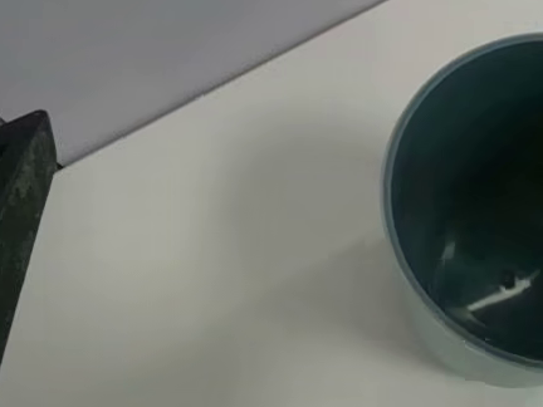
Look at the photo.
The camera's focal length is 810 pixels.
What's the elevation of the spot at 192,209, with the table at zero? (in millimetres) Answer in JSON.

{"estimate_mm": 0}

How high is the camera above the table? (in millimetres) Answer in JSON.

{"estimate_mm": 275}

